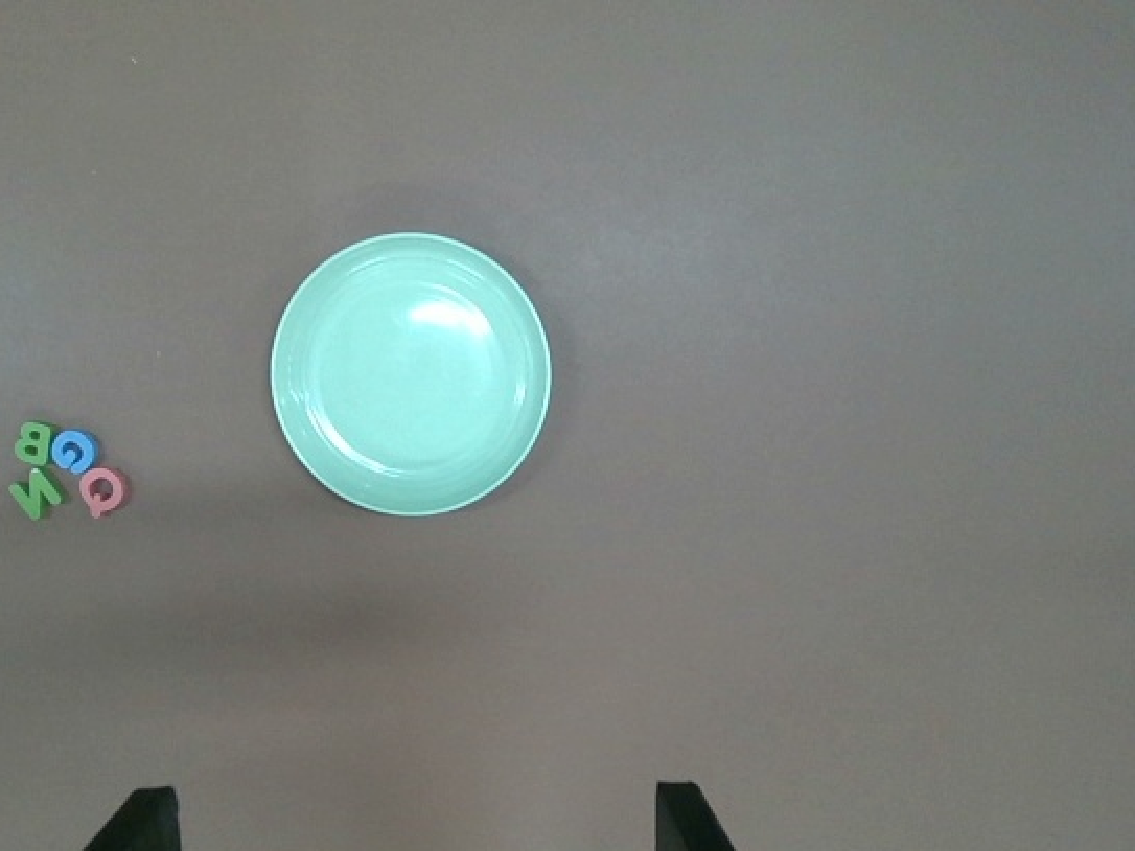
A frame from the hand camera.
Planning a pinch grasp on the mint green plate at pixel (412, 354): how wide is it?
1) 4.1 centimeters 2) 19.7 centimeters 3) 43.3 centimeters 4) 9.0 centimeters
2
